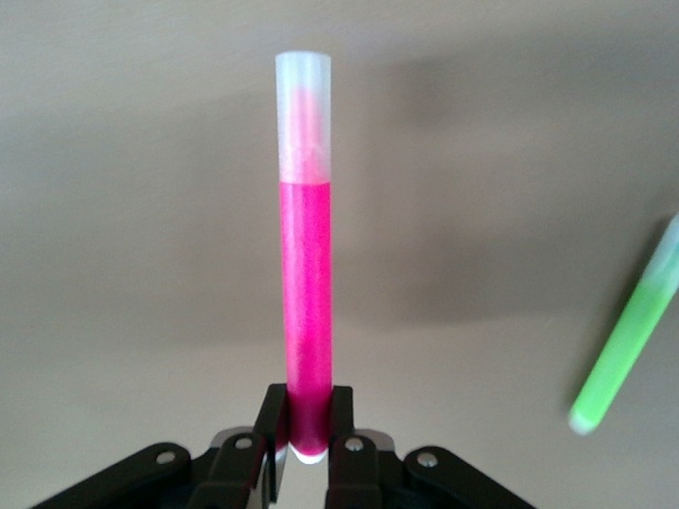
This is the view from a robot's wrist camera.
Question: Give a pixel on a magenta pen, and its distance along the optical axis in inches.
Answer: (303, 287), 5.1 inches

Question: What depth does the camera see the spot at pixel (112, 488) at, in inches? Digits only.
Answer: 3.9

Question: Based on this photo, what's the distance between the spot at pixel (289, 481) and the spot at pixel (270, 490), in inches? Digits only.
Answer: 7.8

